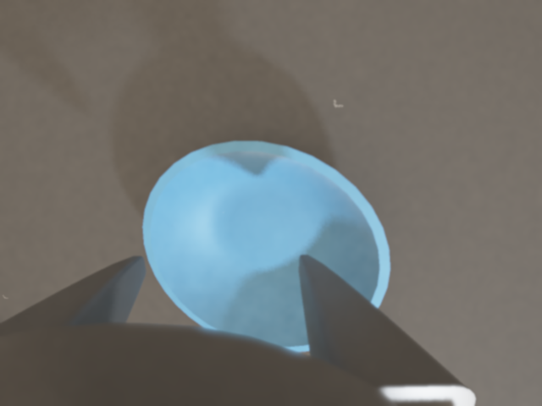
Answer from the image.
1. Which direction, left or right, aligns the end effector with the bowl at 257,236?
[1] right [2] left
[1]
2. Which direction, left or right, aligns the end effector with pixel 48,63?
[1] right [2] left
[2]
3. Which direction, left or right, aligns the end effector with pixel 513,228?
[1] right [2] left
[1]
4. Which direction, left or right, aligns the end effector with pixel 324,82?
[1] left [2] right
[2]
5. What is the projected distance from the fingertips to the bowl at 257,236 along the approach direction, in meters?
0.029 m
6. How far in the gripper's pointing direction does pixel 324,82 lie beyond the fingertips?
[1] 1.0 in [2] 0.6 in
[1]
